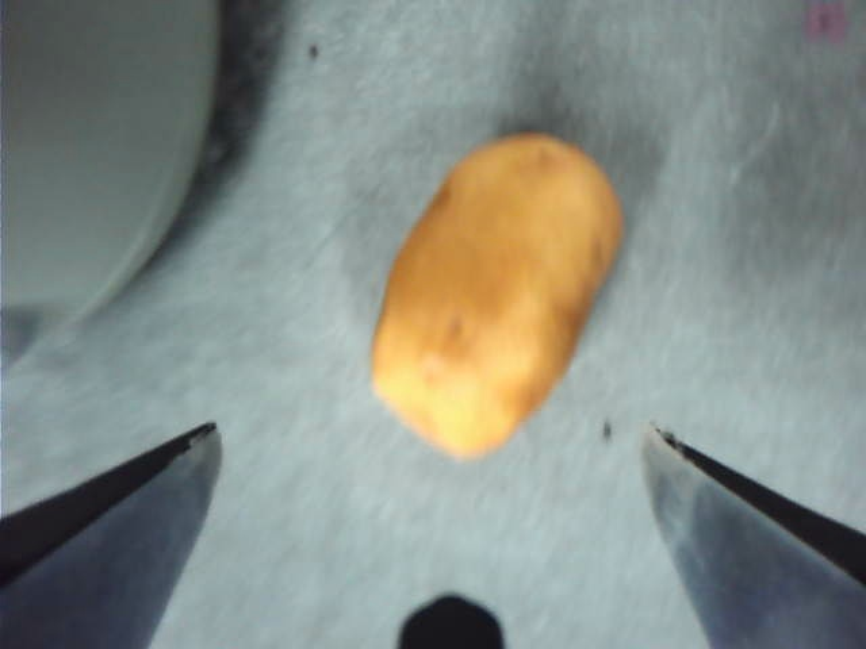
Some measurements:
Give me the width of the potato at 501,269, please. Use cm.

5.7

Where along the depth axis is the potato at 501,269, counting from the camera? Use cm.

16.0

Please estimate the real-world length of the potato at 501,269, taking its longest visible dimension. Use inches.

3.6

